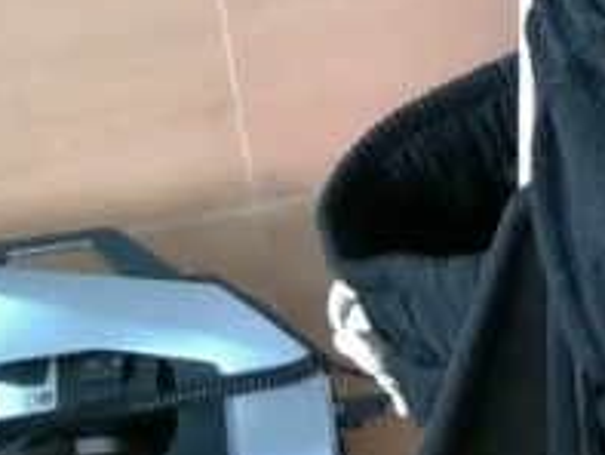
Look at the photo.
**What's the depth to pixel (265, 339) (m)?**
1.10 meters.

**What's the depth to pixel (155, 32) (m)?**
1.52 meters.

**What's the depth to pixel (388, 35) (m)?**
1.46 meters.

